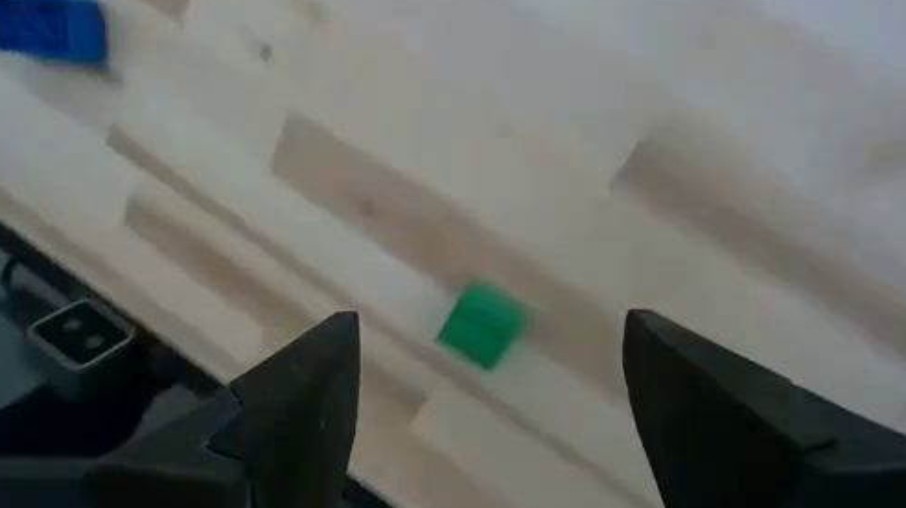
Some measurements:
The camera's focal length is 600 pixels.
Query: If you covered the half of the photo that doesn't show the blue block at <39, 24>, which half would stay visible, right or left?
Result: left
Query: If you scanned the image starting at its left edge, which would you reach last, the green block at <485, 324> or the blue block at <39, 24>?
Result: the green block
